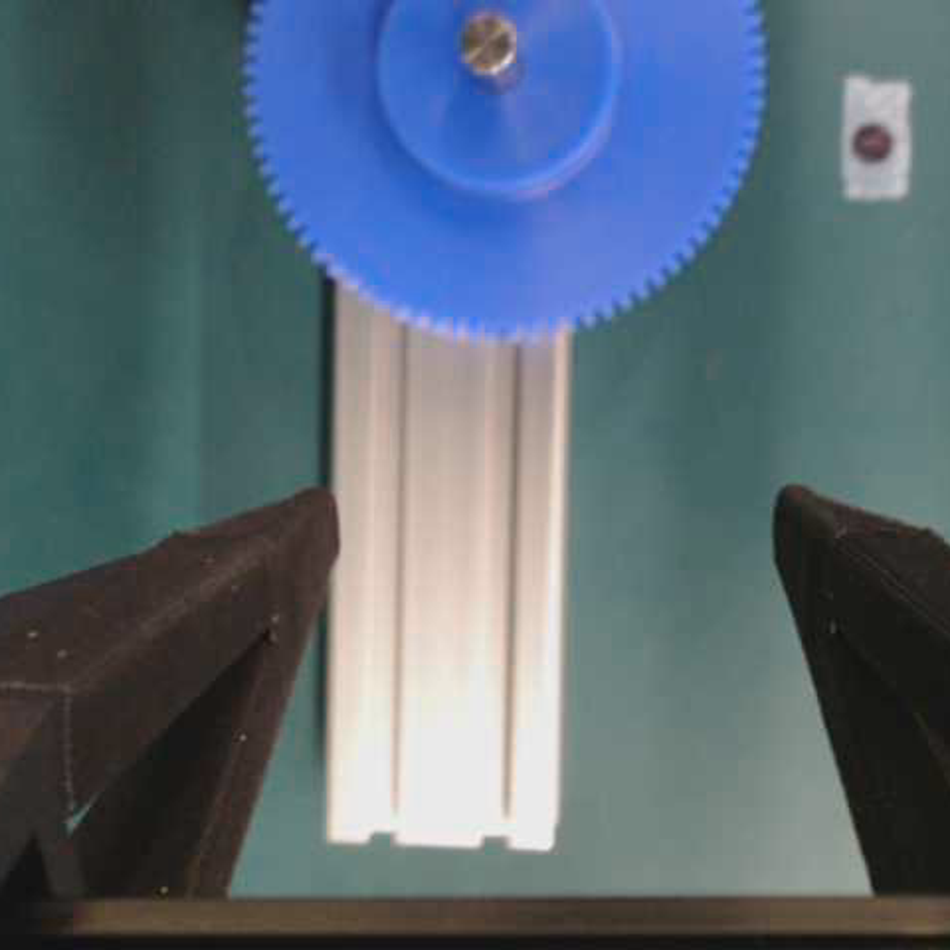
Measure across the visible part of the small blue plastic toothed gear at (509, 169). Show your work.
Physical size ≈ 11.2 cm
Opposite edges: (264, 169), (745, 169)
Size in pixels = 745 − 264 = 481 px
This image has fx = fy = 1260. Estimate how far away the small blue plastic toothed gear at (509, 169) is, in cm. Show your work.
Depth = focal length × physical size / size in pixels = 1260 × 11.2 / 481 = 29.3 cm
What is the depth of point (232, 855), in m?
0.134
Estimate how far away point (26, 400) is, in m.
0.347
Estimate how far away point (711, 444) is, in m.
0.341
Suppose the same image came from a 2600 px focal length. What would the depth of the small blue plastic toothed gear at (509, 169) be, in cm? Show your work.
Depth = focal length × physical size / size in pixels = 2600 × 11.2 / 481 = 60.5 cm
